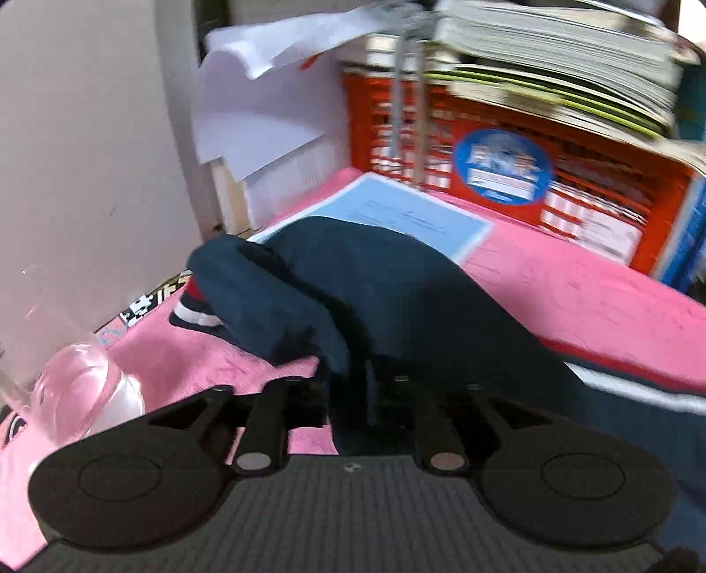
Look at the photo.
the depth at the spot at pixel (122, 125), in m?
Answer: 0.193
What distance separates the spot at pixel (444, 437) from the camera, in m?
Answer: 0.068
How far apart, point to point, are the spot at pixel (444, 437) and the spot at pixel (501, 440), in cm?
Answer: 1.3
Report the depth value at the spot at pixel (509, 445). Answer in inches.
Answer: 2.4
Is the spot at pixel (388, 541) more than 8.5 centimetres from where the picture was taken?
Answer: No
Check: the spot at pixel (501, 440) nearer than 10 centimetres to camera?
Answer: Yes
